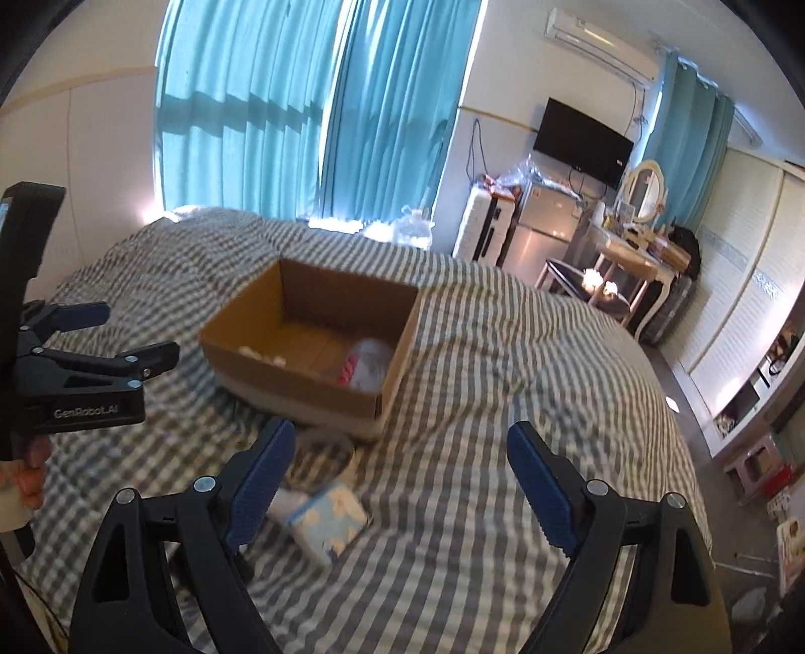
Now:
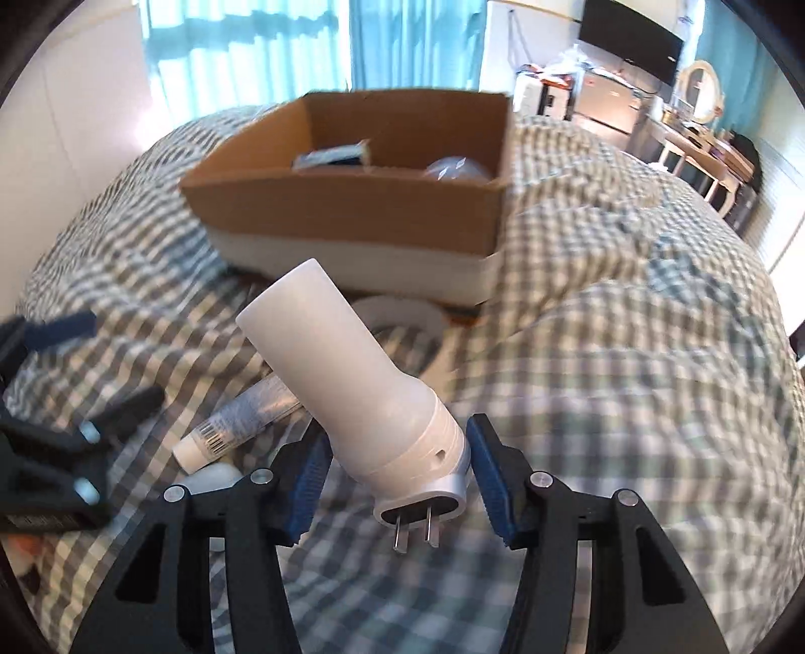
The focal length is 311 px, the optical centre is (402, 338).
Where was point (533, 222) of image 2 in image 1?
[425, 376]
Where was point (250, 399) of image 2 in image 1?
hidden
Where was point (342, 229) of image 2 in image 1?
[300, 397]
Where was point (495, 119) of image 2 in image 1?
[407, 302]
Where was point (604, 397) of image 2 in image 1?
[434, 494]
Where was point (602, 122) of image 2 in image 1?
[544, 232]
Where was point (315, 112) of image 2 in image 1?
[286, 274]
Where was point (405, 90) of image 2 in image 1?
[349, 274]
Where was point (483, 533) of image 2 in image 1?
[361, 552]
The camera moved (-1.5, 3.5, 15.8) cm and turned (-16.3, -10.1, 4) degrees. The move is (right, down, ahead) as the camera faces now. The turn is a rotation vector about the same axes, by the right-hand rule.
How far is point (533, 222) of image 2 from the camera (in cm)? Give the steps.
In image 1: (425, 376)
Lens distortion: too large to triangulate
Estimated depth: about 25.8 cm
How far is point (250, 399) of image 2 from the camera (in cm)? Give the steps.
In image 1: hidden, so can't triangulate
Estimated depth: about 16.7 cm
